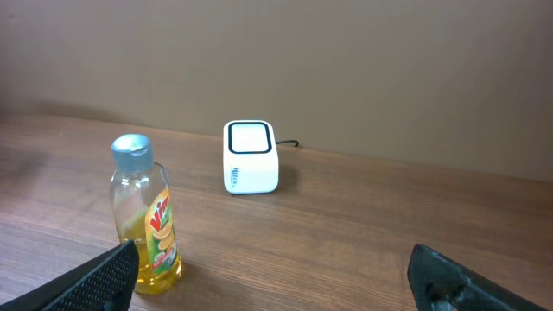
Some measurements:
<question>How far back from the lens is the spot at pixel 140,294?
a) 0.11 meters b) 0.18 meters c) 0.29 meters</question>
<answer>c)</answer>
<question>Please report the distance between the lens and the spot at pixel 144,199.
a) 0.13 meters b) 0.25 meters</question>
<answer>b)</answer>
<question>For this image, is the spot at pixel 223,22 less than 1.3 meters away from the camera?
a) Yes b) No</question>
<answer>a)</answer>
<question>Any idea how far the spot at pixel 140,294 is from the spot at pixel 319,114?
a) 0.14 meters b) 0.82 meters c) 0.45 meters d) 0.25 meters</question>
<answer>c)</answer>
